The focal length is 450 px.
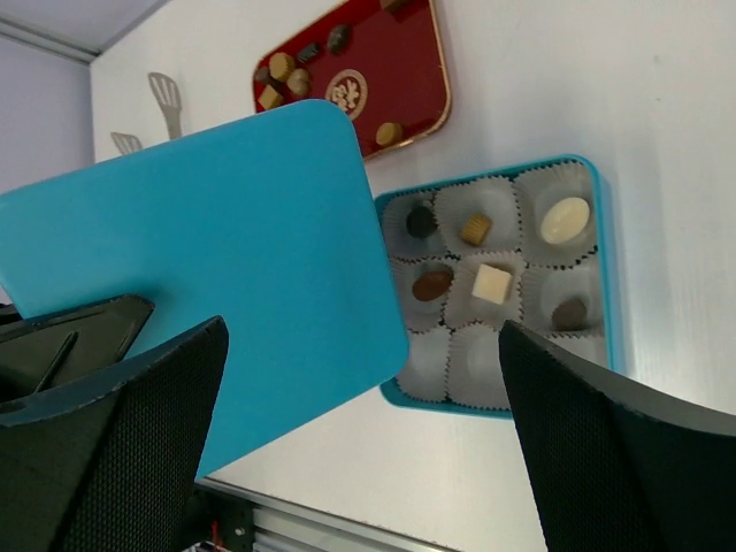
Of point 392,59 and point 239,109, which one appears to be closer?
point 392,59

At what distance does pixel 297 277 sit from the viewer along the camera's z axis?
0.247 m

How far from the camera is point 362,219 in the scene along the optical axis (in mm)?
256

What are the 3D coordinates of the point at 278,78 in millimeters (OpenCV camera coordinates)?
(-103, -222, 505)

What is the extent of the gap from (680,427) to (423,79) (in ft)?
1.338

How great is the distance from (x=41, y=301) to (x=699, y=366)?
1.278ft

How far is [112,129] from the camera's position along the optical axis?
775 millimetres

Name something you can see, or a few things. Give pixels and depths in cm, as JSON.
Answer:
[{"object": "red tray", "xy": [401, 81], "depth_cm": 43.1}]

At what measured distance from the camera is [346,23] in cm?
46.3

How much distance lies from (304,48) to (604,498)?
517 millimetres

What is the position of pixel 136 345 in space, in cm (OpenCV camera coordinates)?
(-11.5, 3.5, 22.1)

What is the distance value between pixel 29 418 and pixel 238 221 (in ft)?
0.552

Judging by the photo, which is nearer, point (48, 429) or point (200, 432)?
point (48, 429)

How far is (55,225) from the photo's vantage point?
20.0cm

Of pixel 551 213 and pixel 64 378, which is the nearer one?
pixel 64 378

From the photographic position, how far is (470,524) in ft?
1.314

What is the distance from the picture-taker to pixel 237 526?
0.575 m

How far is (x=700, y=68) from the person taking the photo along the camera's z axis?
29.9 centimetres
